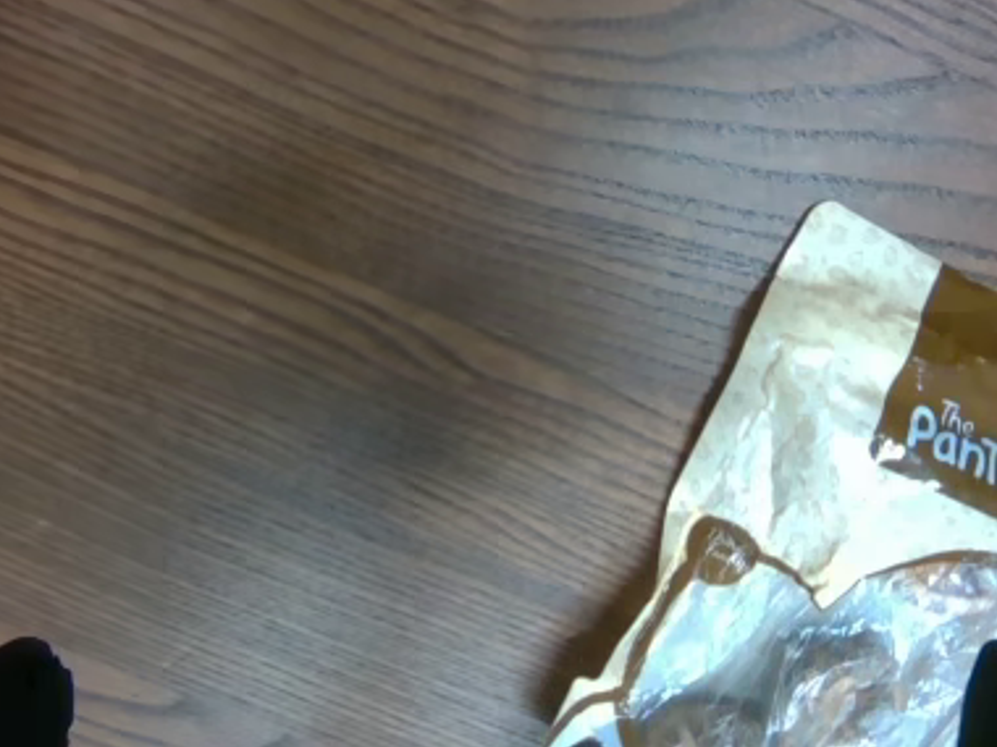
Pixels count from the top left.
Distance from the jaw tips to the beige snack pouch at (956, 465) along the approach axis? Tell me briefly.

13.9 cm.

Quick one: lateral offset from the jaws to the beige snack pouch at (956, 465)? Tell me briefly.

About 13.0 cm right, I think.

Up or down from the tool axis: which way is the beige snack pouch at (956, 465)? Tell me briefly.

Move down.

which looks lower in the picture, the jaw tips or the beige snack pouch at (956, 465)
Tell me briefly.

The jaw tips are lower in the picture.

